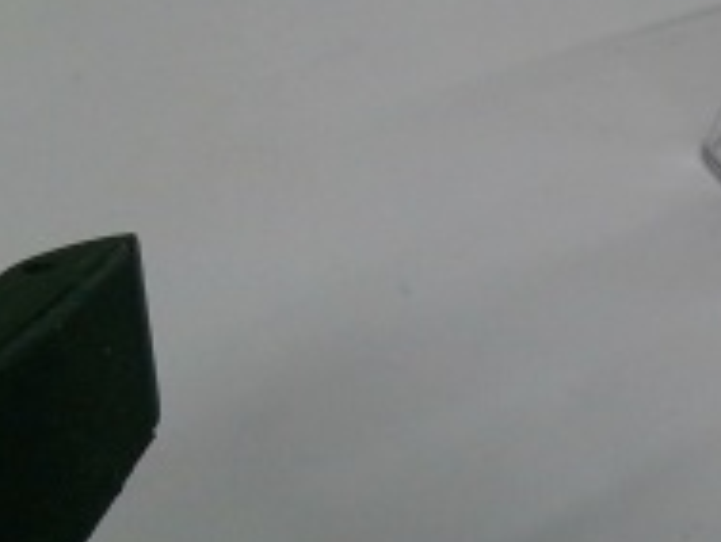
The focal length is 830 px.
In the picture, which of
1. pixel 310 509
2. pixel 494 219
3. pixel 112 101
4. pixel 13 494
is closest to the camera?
pixel 13 494

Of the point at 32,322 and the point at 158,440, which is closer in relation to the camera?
the point at 32,322

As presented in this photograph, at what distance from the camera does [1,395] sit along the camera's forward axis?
72 mm

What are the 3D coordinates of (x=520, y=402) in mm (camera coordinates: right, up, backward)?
(34, -28, -175)

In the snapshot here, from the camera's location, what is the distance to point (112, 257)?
0.09 meters

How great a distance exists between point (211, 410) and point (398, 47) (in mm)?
118

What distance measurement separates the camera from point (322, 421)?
0.17m

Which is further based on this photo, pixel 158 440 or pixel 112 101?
pixel 112 101

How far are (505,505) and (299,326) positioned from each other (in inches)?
2.31

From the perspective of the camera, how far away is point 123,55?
0.23m

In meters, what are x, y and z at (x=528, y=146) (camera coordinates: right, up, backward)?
(0.045, 0.033, -0.215)

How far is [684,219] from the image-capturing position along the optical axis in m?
0.20

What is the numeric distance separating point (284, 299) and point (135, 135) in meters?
0.06

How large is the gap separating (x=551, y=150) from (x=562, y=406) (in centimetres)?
7.4

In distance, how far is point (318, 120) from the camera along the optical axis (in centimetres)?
22.0

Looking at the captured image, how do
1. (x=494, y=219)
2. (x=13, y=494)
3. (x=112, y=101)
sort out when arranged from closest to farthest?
(x=13, y=494), (x=494, y=219), (x=112, y=101)

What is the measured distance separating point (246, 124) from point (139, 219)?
0.124 feet

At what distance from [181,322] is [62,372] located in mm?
107

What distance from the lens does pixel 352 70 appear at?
23.1cm

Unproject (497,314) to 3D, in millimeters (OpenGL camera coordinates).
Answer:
(32, -10, -187)

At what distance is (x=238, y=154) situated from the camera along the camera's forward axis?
8.40 inches

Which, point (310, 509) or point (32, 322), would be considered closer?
point (32, 322)

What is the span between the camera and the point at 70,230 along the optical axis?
0.20m
